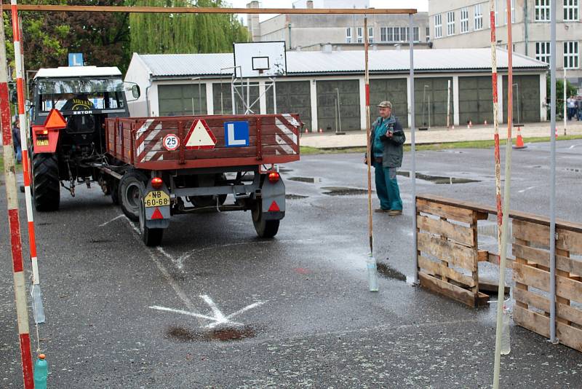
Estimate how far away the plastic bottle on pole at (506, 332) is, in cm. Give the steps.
Endpoints: (505, 303), (505, 355)
True size ≈ 38.3 cm
Apparent size = 355 − 303 = 52 px
Focal length ≈ 840 px
Depth = focal length × true size / apparent size = 840 × 38.3 / 52 = 618.7 cm
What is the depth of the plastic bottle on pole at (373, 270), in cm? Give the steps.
Endpoints: (370, 254), (373, 291)
True size ≈ 38.6 cm
Apparent size = √((373 − 370)² + (291 − 254)²) = 37 px
Depth = focal length × true size / apparent size = 840 × 38.6 / 37 = 876.3 cm
